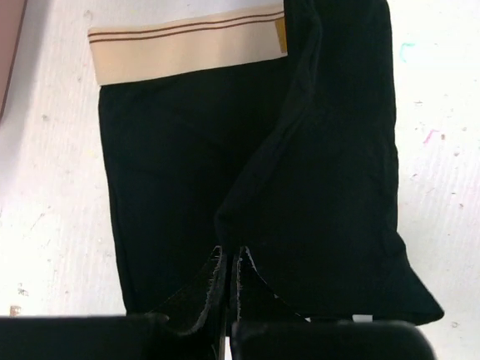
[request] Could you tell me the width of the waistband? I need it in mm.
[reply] About 34 millimetres.
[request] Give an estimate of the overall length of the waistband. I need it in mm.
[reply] I'd say 130 millimetres.
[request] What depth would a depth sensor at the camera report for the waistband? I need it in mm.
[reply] I'd say 216 millimetres.
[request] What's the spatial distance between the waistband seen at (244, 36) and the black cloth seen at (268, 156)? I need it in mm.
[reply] Roughly 82 millimetres in a straight line.
